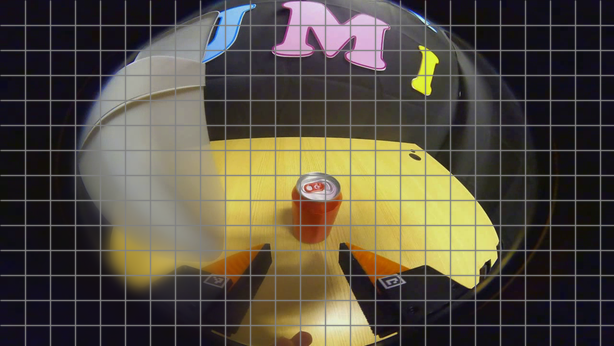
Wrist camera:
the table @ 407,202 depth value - 32.8 cm
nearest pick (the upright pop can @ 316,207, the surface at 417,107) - the upright pop can @ 316,207
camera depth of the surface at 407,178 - 41.0 cm
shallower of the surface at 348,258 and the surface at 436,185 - the surface at 348,258
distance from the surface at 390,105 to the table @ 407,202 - 40.6 cm
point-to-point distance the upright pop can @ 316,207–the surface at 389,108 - 53.9 cm
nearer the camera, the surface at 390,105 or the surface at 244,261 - the surface at 244,261
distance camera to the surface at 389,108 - 47.2 cm
